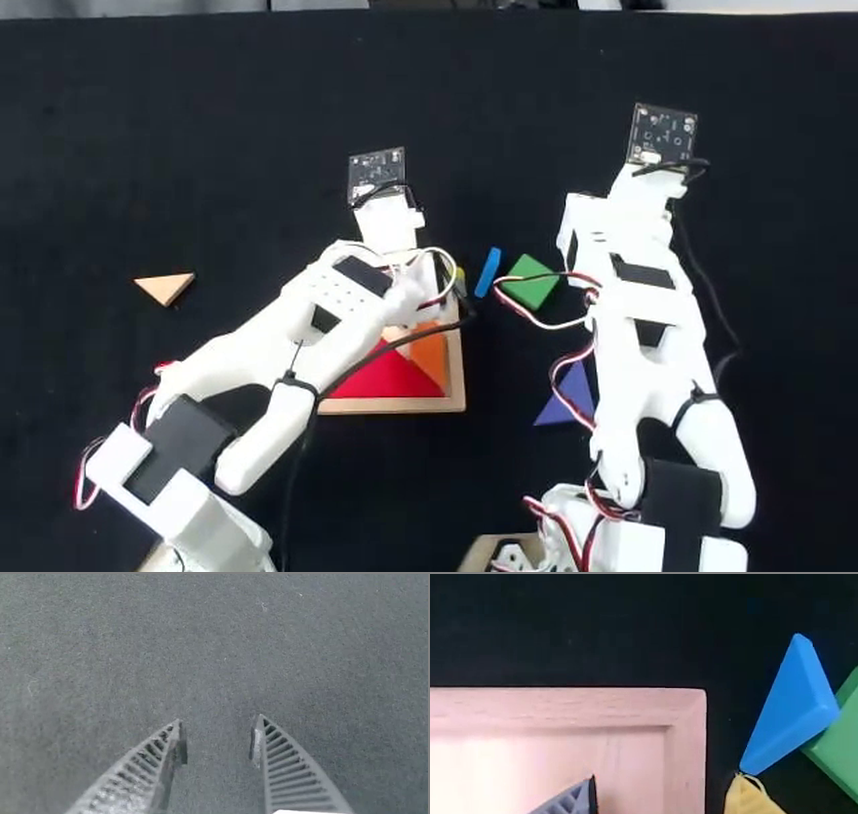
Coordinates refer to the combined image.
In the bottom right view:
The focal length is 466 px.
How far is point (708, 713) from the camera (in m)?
0.144
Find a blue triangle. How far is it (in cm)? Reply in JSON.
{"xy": [790, 705], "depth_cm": 14.2}
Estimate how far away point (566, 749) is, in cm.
13.5
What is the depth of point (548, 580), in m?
0.126
